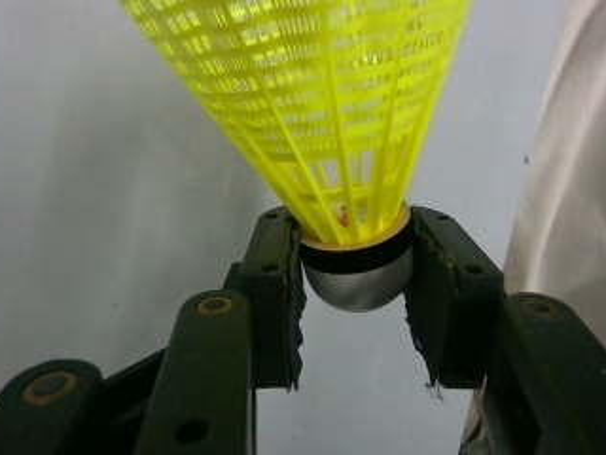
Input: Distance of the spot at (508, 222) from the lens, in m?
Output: 0.175 metres
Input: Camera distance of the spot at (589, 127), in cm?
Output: 20.0 centimetres
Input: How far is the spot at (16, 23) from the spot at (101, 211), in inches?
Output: 2.4 inches
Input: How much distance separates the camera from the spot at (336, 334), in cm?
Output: 16.2 centimetres
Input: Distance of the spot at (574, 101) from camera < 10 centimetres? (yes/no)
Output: no
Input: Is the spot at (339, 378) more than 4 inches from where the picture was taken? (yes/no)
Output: yes
